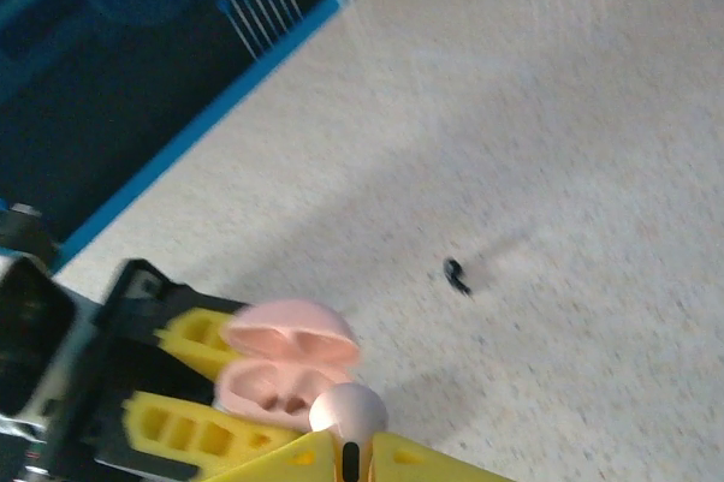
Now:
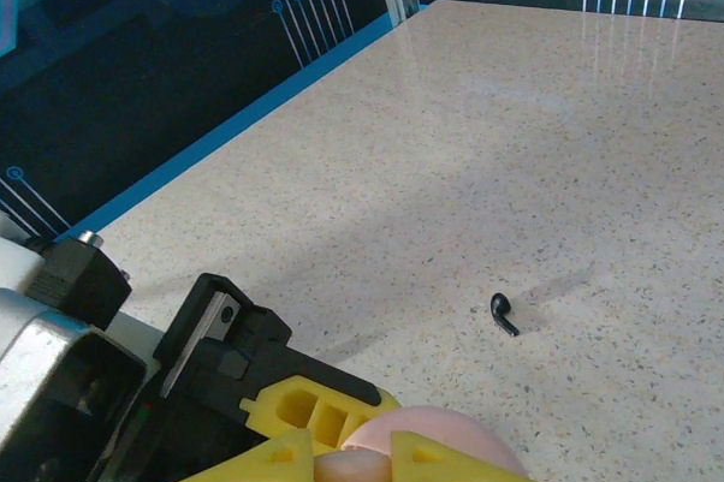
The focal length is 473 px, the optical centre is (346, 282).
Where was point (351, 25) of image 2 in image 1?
[299, 13]
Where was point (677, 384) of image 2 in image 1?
[607, 318]
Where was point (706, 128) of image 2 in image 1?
[629, 77]
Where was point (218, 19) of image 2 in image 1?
[167, 27]
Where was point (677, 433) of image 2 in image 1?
[607, 360]
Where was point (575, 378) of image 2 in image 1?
[521, 324]
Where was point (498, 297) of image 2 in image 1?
[450, 262]
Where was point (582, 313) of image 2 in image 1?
[525, 266]
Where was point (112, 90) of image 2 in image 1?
[76, 111]
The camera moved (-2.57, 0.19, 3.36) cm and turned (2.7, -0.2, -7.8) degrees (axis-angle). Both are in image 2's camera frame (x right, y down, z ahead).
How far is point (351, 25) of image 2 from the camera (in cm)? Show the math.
Same point in image 1: (299, 13)
Lens distortion: small
Corrected for the turn = (299, 13) rotated by (-2.7, 0.2, 7.8) degrees = (336, 38)
Shift in x = 336 - 351 = -15 px
Pixels from centre = 336 - 346 = -10 px
Depth = (focal length * move right - pixels from centre * move ahead) / shift = (473 * (-2.57) - (-10) * 3.36) / (-15) = (-1215.61 - (-33.6)) / (-15) = -1182.01 / (-15) = 78.8 cm
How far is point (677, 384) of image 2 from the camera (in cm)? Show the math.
Same point in image 1: (607, 318)
Lens distortion: small
Corrected for the turn = (607, 318) rotated by (-2.7, 0.2, 7.8) degrees = (602, 376)
Shift in x = 602 - 677 = -75 px
Pixels from centre = 602 - 346 = 256 px
Depth = (focal length * move right - pixels from centre * move ahead) / shift = (473 * (-2.57) - 256 * 3.36) / (-75) = (-1215.61 - 860.16) / (-75) = -2075.77 / (-75) = 27.7 cm
